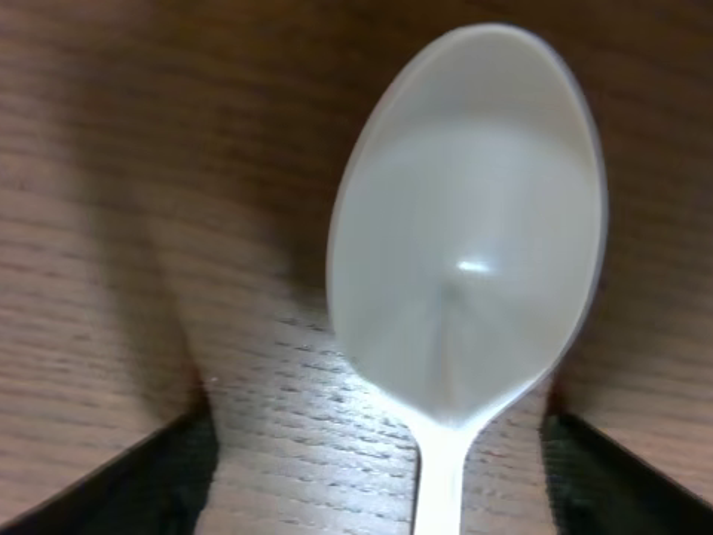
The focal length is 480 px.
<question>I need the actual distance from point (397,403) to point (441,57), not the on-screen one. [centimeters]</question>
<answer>5.4 cm</answer>
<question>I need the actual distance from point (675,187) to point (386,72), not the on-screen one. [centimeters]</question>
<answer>4.8 cm</answer>
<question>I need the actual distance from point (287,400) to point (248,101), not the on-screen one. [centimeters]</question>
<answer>5.4 cm</answer>
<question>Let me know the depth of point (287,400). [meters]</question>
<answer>0.093 m</answer>
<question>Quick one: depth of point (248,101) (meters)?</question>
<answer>0.069 m</answer>
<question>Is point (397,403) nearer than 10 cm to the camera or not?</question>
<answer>yep</answer>
